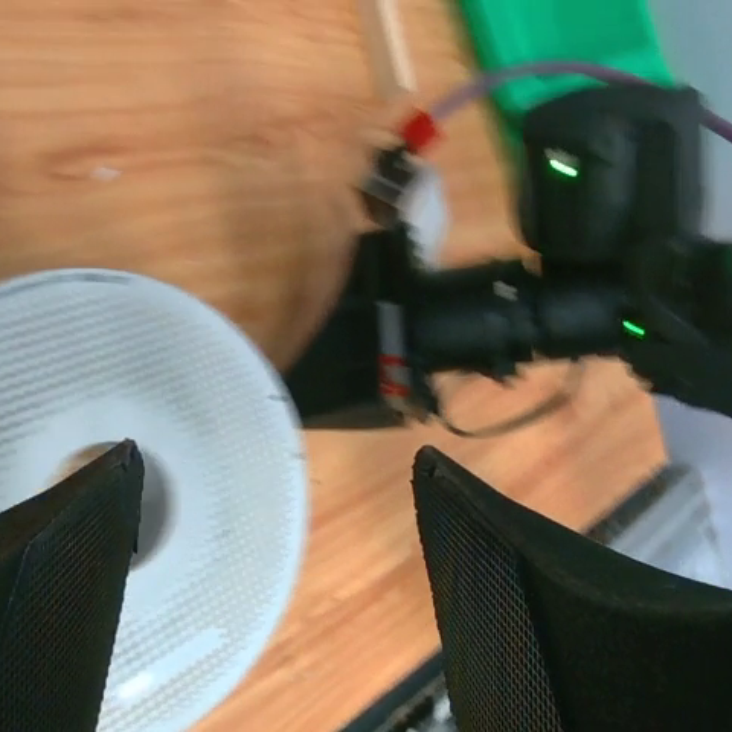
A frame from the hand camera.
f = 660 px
Q1. Is the grey-white perforated spool inside 90 mm of the manipulator's finger tips?
A1. No

